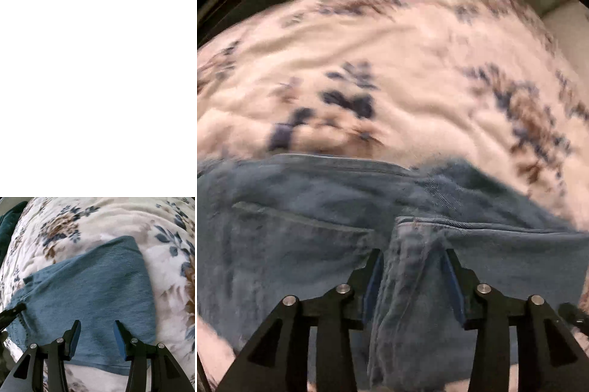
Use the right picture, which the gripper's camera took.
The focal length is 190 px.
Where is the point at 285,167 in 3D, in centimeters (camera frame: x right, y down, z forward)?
(-8.2, -2.2, 12.4)

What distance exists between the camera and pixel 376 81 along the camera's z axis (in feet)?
0.536

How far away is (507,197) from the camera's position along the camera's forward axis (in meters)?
0.160

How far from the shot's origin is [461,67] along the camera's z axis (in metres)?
0.190

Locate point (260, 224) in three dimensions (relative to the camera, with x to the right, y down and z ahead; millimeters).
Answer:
(-107, 21, 119)

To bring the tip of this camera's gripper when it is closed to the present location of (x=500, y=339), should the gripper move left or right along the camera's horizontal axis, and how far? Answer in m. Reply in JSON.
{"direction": "right", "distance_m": 0.023}

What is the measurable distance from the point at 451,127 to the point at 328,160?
0.119m

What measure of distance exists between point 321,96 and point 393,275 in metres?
0.169

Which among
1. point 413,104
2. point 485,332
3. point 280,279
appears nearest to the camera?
point 485,332

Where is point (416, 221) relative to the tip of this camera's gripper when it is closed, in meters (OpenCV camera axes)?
(0.004, -0.022, 0.012)

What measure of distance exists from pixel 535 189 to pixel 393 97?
0.194 metres

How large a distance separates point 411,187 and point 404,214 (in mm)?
22

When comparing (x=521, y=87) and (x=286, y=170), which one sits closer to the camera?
(x=286, y=170)

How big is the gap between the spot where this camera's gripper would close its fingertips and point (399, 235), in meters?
0.018

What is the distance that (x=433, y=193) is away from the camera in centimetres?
14.9

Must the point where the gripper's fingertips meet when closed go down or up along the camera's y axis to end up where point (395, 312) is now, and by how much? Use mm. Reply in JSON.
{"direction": "down", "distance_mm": 46}

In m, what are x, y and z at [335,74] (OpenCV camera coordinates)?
(-0.063, -0.126, 0.158)

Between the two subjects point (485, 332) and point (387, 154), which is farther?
point (387, 154)

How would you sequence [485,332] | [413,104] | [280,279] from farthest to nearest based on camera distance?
1. [413,104]
2. [280,279]
3. [485,332]

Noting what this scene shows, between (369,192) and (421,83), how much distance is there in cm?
13.1

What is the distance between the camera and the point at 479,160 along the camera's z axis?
16.8 cm

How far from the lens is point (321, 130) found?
0.144 metres

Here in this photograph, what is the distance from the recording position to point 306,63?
155 mm

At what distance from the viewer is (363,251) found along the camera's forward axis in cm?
13.2

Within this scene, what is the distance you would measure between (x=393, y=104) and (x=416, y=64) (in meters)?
0.073

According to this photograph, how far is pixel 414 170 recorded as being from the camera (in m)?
0.152

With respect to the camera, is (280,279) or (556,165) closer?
(280,279)
